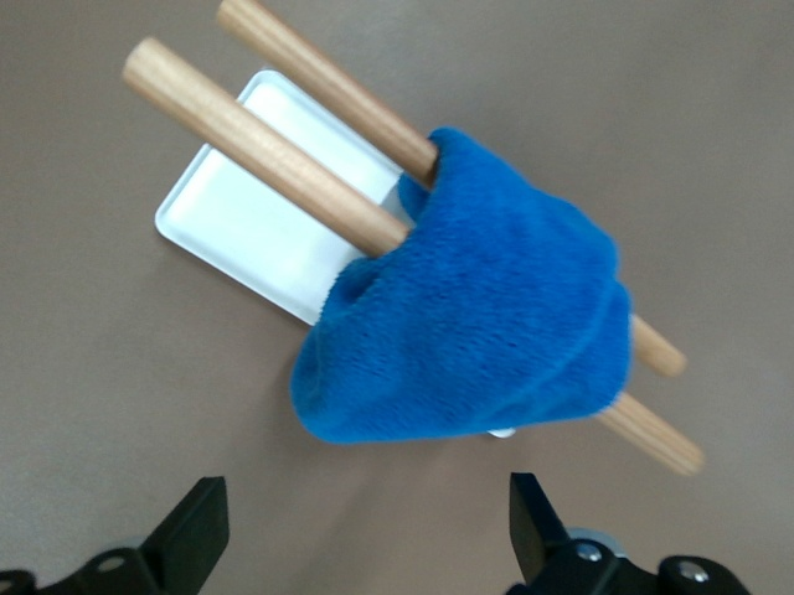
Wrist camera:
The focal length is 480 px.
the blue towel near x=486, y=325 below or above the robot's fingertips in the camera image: above
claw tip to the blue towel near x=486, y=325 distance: 0.070 metres
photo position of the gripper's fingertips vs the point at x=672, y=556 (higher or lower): higher
